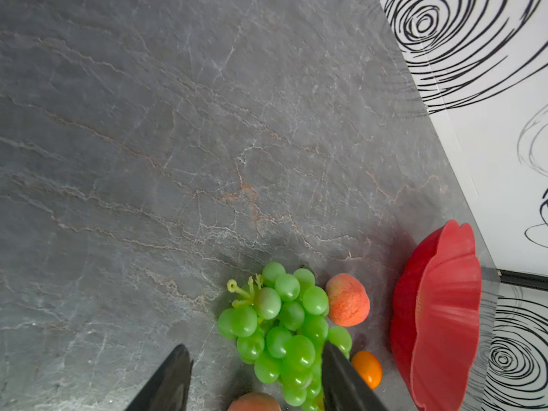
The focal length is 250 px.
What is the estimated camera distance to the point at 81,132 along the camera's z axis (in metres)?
0.13

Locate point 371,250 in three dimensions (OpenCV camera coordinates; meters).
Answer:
(0.116, 0.051, 0.311)

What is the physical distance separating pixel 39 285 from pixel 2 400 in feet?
0.16

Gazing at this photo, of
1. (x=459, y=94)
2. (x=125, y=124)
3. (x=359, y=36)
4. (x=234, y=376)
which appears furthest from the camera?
(x=459, y=94)

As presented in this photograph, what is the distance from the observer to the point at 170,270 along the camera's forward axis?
0.516ft

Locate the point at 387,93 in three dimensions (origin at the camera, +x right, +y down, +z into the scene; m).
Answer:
(0.141, -0.132, 0.330)

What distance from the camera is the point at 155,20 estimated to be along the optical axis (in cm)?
15.1

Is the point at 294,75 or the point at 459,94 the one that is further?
the point at 459,94

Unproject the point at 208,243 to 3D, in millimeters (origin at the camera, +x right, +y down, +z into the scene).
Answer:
(-47, 25, 174)

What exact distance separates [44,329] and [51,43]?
0.13 m

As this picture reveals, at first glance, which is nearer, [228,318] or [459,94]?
[228,318]

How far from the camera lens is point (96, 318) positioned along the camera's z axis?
13.1 centimetres

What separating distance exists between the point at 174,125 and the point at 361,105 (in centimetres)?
21.9

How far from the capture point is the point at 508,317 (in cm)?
74.8

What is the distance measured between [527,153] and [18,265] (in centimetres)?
66.2

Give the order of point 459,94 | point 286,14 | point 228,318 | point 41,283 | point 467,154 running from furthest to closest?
point 467,154
point 459,94
point 286,14
point 228,318
point 41,283

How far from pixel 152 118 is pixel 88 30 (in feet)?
0.16

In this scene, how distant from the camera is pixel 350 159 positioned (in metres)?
0.28

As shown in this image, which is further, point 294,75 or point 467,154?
point 467,154

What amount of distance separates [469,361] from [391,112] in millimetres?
375

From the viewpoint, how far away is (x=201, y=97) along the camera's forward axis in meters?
0.17

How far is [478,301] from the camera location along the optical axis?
1.391ft

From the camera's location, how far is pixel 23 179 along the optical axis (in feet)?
0.37
